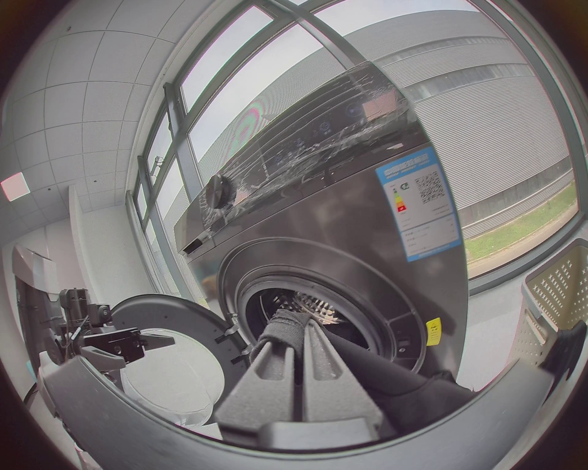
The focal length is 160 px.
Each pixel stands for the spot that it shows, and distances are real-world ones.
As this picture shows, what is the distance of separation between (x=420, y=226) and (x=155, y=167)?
2708mm

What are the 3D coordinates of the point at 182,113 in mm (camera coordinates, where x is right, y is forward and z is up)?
(-1199, 1223, 1296)

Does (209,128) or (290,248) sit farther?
(209,128)

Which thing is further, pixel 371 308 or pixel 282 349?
pixel 371 308

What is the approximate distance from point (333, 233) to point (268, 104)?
1084 mm

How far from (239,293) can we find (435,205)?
37.1cm

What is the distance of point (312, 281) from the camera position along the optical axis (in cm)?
23.3

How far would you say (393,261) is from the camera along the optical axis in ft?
0.54

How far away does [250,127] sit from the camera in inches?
37.36

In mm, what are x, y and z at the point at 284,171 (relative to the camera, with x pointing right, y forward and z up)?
(-12, 186, 76)

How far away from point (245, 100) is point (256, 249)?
1.23 metres

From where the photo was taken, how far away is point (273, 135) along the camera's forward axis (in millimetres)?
192

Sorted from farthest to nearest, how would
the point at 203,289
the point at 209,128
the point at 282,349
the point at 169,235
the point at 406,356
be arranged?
the point at 169,235 → the point at 209,128 → the point at 203,289 → the point at 406,356 → the point at 282,349

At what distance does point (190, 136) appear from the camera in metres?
1.30

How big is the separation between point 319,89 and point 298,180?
0.395 ft

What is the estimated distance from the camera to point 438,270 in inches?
5.54

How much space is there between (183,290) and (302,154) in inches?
107.30

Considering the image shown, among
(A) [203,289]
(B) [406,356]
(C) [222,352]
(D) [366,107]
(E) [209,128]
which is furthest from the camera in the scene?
(E) [209,128]

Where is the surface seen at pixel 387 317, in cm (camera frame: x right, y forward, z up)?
(13.1, 18.9, -11.8)

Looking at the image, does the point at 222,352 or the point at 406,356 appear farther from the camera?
the point at 222,352

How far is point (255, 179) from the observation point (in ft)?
0.70

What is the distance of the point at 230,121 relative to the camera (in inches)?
39.96

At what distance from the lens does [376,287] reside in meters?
0.18
